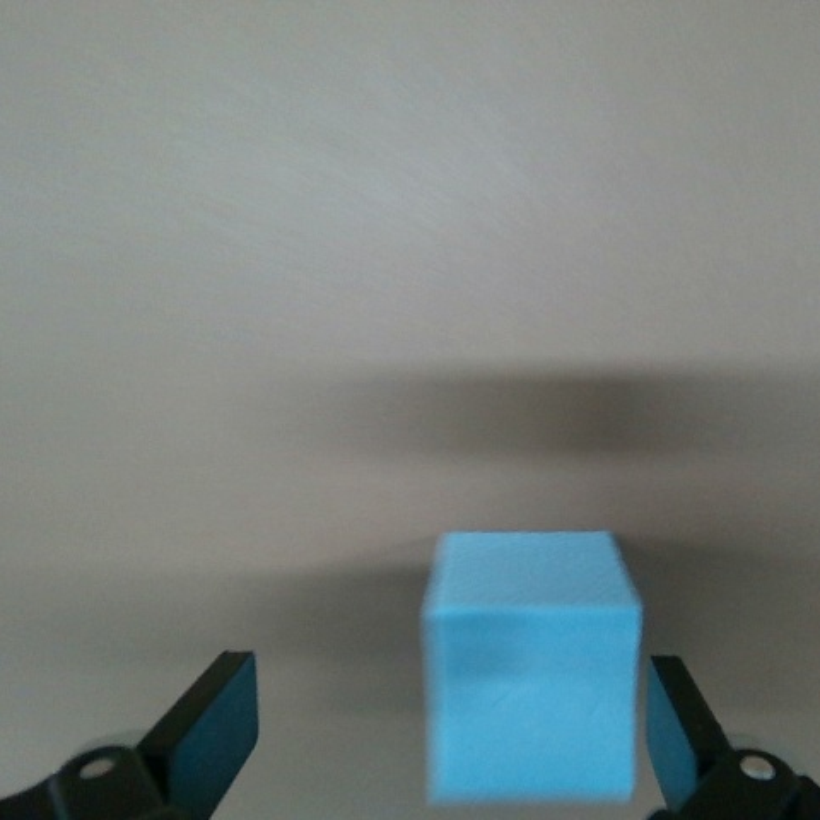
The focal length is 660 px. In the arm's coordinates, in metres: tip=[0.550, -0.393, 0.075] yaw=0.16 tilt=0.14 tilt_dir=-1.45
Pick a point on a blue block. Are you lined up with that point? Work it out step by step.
Blue block: at (535, 667)
Going straight down, the gripper lands at: (455, 653)
Error right in the image ≈ 0.021 m
Error up in the image ≈ -0.004 m
Image right, in the arm's axes = (cos(yaw), sin(yaw)) = (cos(0.16), sin(0.16)) = (0.987, 0.159)
Image up, in the arm's axes = (-sin(yaw), cos(yaw)) = (-0.159, 0.987)
Move = error right · image right + error up · image up = 0.021 · (0.987, 0.159) + (-0.004) · (-0.159, 0.987) = (0.021, -0.001) m
Target = tip + move = (0.550, -0.393) + (0.021, -0.001) = (0.571, -0.394) m
Length of the move = √(0.021² + (-0.001)²) = 0.021 m
Lined up (within 0.02 m)? 0.021 ≥ 0.02, so no
